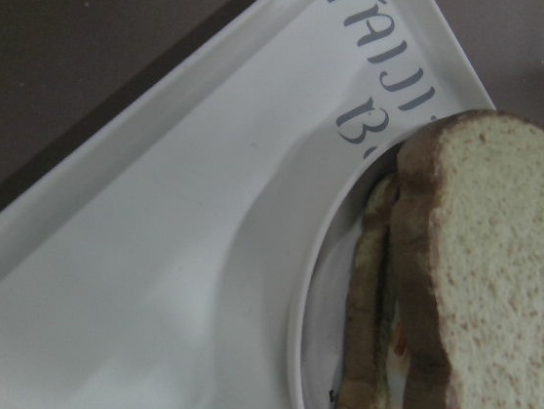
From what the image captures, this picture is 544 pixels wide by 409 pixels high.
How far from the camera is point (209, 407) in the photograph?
172 millimetres

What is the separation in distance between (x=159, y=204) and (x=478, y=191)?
0.119 meters

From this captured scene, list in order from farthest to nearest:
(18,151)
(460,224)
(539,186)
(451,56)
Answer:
(451,56)
(539,186)
(460,224)
(18,151)

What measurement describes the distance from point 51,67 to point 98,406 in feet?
0.378

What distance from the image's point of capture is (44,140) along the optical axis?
14.8cm

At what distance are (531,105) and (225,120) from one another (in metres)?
0.216

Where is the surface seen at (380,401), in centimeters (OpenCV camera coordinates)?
(4.4, 8.0, 18.4)

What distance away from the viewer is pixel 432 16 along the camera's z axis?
0.237 m

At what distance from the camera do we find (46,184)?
142 millimetres

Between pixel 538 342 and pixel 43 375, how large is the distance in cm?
17.7

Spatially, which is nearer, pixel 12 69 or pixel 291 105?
pixel 12 69

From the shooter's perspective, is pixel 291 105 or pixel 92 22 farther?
pixel 291 105

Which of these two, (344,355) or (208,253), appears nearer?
(208,253)

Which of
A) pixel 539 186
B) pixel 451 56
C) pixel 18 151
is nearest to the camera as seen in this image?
pixel 18 151

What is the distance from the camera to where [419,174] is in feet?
0.555

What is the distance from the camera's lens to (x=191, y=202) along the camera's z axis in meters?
0.172

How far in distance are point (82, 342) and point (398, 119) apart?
0.174 meters

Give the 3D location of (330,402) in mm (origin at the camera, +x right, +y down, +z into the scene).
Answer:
(26, 88, 200)

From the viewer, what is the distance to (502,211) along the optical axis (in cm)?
17.6

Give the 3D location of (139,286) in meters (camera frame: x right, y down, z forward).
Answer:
(-0.047, 0.029, 0.160)

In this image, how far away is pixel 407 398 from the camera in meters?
0.160

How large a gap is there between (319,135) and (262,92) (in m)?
0.033

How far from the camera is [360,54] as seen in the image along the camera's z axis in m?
0.219
